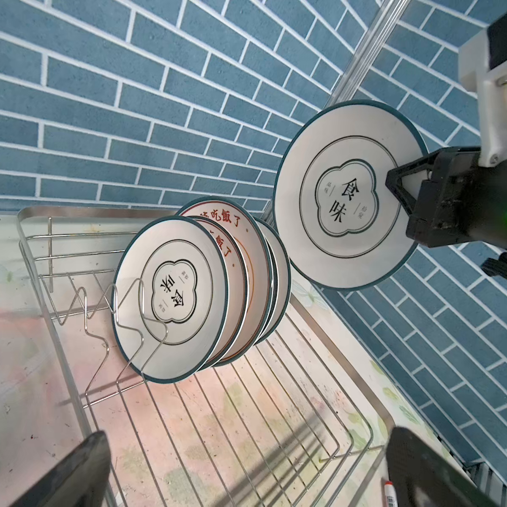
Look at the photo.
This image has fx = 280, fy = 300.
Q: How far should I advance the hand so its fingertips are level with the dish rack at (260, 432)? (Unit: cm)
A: Looks like 19.6 centimetres.
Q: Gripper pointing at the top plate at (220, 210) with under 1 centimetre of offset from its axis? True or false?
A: False.
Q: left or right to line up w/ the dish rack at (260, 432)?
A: Right!
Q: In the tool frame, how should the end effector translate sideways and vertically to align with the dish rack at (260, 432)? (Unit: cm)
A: Move 2.0 centimetres to the right and 26.1 centimetres down.
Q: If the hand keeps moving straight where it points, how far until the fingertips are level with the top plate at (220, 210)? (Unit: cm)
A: Roughly 29.5 centimetres.
